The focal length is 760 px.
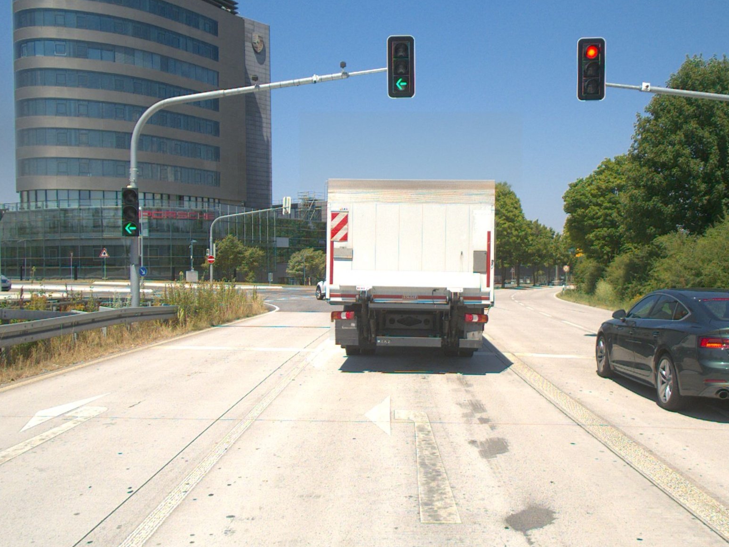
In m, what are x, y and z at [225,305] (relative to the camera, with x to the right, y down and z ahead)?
(-4.14, 0.91, 22.81)

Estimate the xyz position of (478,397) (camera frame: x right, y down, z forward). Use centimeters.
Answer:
(142, 147, 942)

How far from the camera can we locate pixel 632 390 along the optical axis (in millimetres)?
10310

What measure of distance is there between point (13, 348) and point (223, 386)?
4.27 m

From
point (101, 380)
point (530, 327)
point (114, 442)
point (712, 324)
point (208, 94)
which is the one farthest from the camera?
point (530, 327)

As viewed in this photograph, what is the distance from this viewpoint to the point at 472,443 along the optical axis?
6.96 meters

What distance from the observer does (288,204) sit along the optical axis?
6070 cm

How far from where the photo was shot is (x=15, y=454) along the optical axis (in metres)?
6.42

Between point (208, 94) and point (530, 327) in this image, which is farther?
point (530, 327)

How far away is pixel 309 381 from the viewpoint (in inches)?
421

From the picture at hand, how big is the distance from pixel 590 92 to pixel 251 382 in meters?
11.1

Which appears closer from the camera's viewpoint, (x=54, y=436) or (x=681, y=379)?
(x=54, y=436)

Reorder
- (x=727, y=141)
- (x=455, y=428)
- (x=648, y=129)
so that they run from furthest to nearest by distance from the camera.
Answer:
(x=648, y=129), (x=727, y=141), (x=455, y=428)

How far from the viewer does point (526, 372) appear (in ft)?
39.2

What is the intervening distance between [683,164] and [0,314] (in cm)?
3733

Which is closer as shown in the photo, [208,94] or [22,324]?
[22,324]

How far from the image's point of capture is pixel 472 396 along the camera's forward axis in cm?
953

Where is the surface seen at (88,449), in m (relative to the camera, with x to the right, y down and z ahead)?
(-2.39, 1.46, 6.67)

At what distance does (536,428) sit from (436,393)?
235 centimetres

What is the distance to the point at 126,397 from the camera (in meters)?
9.33

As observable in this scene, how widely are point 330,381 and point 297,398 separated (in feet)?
4.86

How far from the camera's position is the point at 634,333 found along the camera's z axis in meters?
10.2

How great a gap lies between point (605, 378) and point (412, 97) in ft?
28.8
